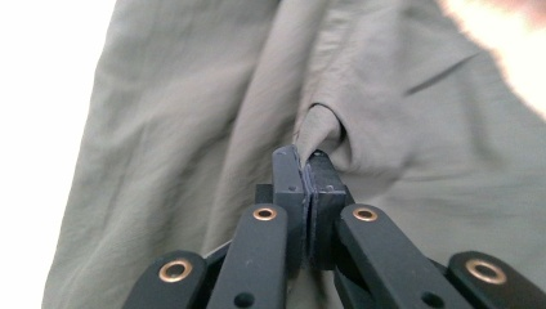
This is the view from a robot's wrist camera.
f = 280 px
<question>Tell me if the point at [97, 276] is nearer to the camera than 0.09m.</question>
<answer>no</answer>
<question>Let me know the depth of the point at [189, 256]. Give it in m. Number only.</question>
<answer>0.058</answer>
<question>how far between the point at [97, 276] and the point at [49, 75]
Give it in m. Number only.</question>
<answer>0.150</answer>
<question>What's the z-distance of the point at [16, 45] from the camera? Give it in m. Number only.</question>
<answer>0.207</answer>
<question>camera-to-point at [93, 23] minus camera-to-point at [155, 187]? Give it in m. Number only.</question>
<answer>0.056</answer>
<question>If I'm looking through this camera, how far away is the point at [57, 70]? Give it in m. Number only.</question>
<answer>0.198</answer>
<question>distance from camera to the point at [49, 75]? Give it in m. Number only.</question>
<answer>0.196</answer>
